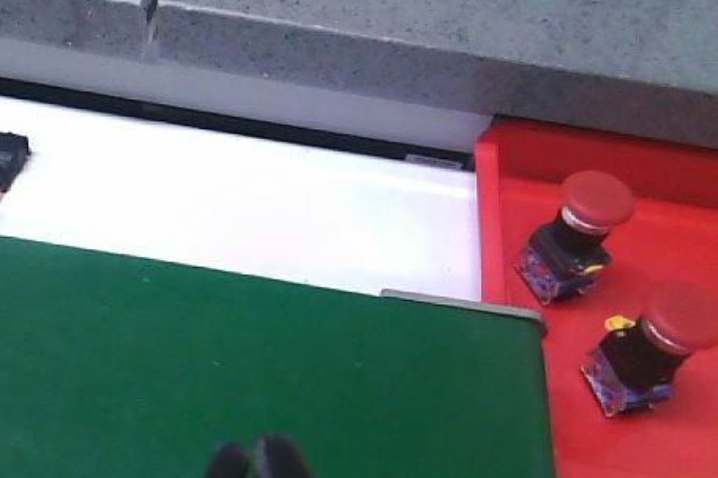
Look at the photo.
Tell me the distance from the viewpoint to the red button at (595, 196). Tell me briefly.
Relative to the camera, the red button at (595, 196) sits at a depth of 404 millimeters.
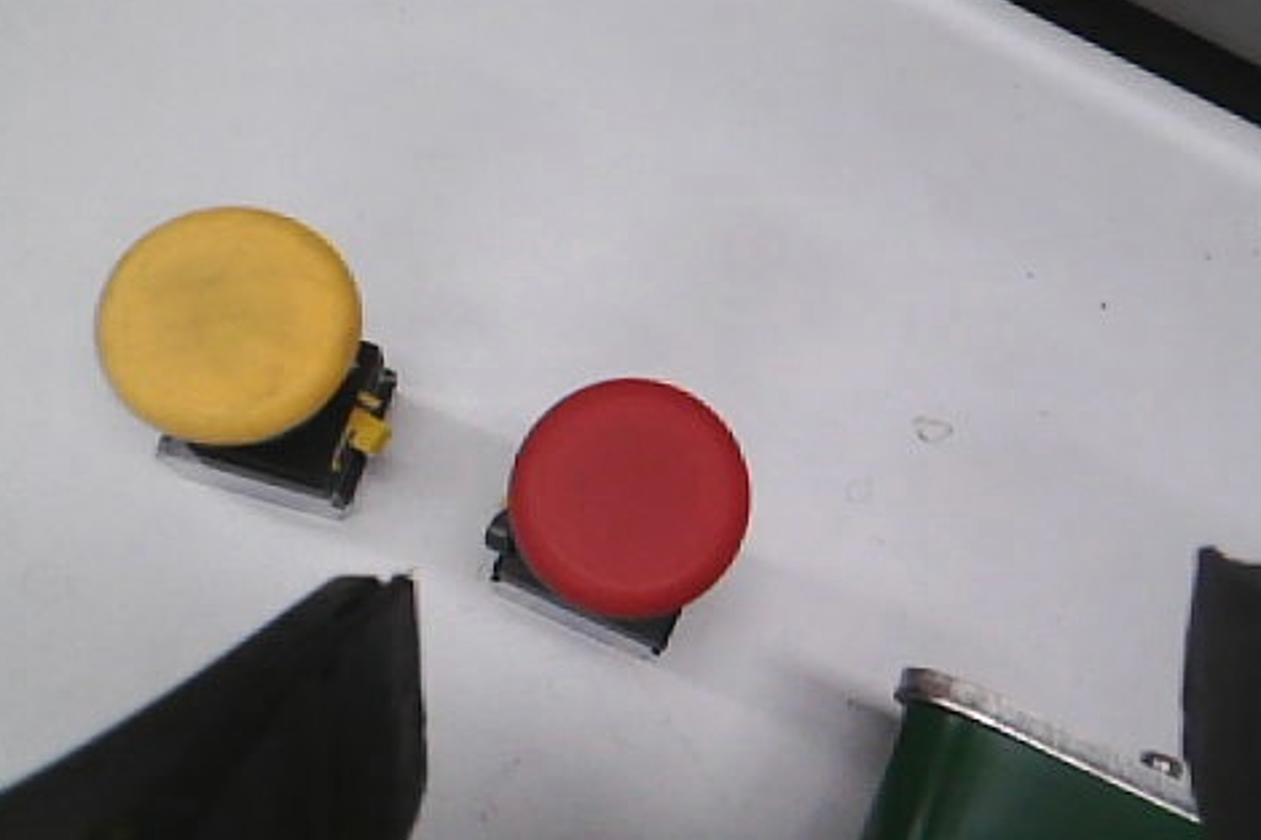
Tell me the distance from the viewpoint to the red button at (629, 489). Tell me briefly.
Relative to the camera, the red button at (629, 489) sits at a depth of 208 millimeters.
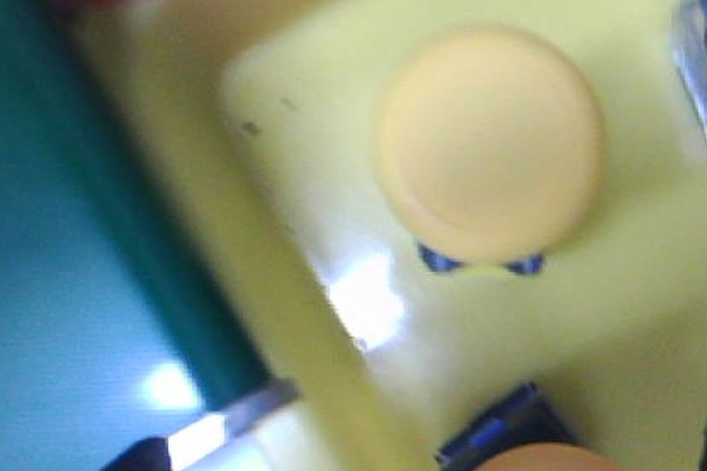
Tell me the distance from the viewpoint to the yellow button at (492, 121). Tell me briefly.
Relative to the camera, the yellow button at (492, 121) sits at a depth of 135 millimeters.
